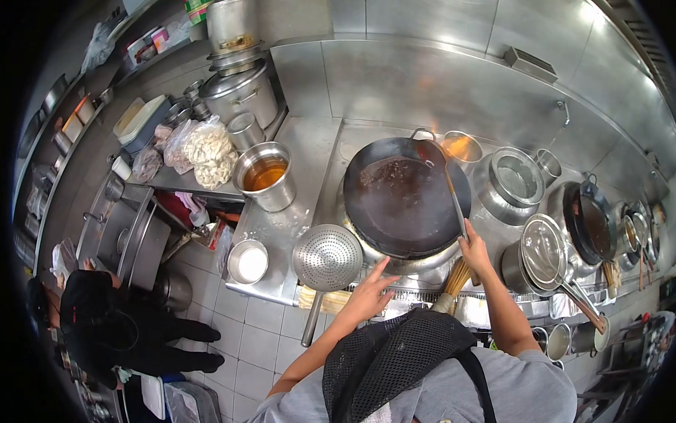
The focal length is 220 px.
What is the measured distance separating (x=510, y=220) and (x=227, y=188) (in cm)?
126.2

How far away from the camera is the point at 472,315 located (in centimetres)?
55.2

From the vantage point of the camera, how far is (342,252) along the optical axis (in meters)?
0.801

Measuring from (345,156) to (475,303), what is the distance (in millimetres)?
843

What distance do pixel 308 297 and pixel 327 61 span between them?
97.6 cm

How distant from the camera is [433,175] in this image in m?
0.765

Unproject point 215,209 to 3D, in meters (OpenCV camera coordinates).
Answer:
(-0.963, -0.014, 1.560)

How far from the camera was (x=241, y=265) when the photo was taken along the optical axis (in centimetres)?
75.8

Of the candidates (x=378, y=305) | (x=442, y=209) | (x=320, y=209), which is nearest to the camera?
(x=378, y=305)

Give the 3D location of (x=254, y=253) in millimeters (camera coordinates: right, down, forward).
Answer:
(-296, 148, 741)

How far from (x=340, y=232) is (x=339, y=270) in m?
0.141

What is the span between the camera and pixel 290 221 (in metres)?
0.862

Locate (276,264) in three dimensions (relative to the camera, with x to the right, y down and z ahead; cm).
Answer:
(-22.7, 19.2, 78.6)

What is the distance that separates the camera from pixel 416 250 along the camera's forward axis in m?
0.617

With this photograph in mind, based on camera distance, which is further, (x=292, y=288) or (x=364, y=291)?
(x=292, y=288)

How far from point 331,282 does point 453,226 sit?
0.453m

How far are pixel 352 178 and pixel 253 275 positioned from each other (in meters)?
0.490

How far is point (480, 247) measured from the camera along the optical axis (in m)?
0.476

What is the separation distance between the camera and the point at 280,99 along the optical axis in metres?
1.048

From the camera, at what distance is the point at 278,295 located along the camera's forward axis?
2.428ft

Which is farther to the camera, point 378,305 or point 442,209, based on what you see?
point 442,209

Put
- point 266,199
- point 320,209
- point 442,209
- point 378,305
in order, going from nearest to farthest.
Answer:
point 378,305
point 442,209
point 266,199
point 320,209

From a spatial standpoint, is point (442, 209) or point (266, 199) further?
point (266, 199)
